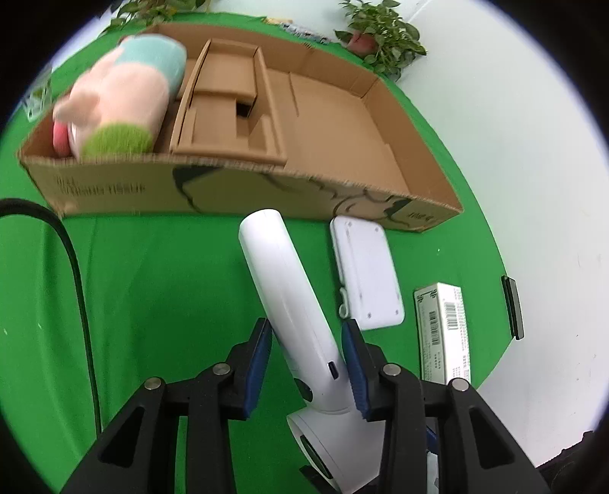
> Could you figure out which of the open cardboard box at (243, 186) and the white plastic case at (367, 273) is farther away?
The white plastic case.
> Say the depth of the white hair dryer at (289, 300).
Approx. 11 cm.
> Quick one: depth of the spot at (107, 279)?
Approx. 13 cm.
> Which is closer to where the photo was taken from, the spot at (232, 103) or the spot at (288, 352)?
The spot at (288, 352).
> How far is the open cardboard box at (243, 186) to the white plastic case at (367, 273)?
Approx. 13 cm.
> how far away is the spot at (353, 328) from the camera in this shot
Approx. 11 cm.
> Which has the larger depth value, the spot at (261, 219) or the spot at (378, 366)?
The spot at (261, 219).
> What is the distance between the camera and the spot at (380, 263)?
Approx. 22 cm.
